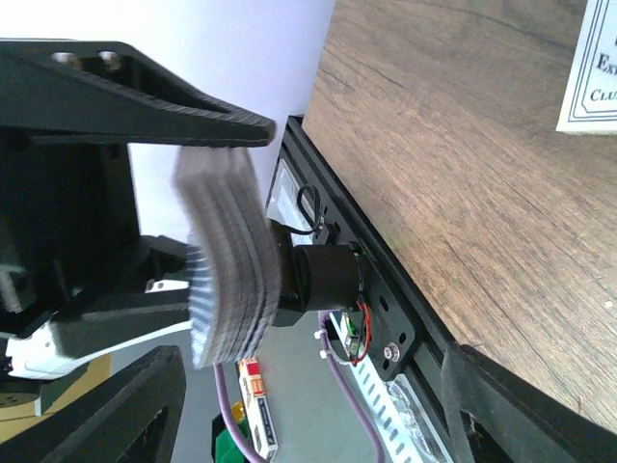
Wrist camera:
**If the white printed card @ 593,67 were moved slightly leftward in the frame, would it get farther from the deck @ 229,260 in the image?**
no

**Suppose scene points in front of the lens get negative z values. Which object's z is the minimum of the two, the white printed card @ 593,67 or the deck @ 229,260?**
the white printed card

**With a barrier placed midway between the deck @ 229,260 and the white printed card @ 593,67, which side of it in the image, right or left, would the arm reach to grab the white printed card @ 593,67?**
right

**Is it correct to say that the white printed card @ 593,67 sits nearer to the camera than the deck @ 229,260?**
no

